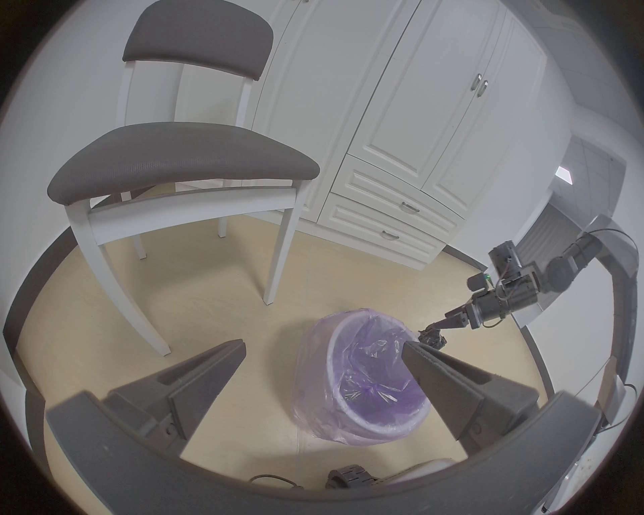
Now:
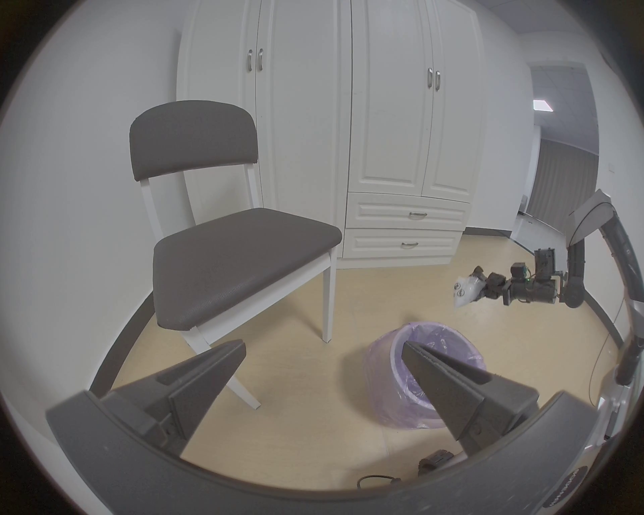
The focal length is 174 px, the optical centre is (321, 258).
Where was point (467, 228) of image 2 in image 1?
[448, 246]
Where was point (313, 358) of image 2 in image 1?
[246, 317]
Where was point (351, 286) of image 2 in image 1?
[314, 255]
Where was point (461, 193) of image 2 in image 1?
[460, 206]
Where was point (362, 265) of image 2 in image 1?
[334, 238]
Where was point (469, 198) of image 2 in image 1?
[466, 215]
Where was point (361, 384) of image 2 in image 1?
[290, 363]
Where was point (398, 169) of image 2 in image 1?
[409, 152]
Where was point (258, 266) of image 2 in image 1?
[188, 154]
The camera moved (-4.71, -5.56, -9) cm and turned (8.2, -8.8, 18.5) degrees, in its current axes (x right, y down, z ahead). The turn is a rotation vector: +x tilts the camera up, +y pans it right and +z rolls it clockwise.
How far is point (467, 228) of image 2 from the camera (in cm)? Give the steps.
Match in image 1: (448, 246)
Lens distortion: too large to triangulate
Depth by eye ≈ 153.5 cm
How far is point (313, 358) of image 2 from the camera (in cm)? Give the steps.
Match in image 1: (246, 317)
Lens distortion: too large to triangulate
Depth by eye ≈ 55.8 cm
